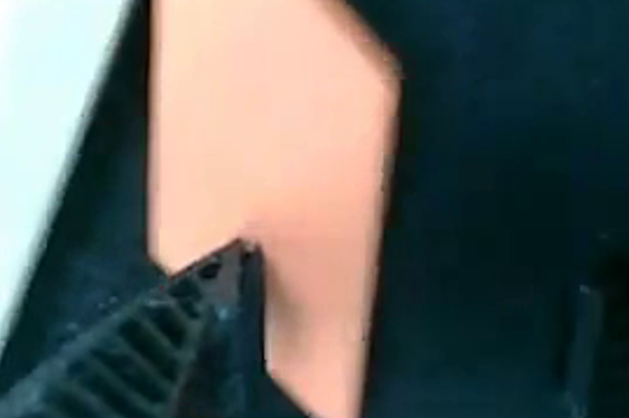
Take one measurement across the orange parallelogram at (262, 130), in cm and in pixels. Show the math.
True size ≈ 3.0 cm
Endpoints: (148, 127), (395, 134)
Size in the image = √((395 - 148)² + (134 - 127)²) = 247 px
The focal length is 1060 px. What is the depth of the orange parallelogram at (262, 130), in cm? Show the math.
Depth = focal length · true size / size in the image = 1060 · 3.0 / 247 = 12.9 cm
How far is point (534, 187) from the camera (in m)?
0.13
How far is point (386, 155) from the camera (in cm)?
12.1
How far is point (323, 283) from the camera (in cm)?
13.1
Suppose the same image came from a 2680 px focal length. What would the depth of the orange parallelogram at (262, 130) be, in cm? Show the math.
Depth = focal length · true size / size in the image = 2680 · 3.0 / 247 = 32.6 cm
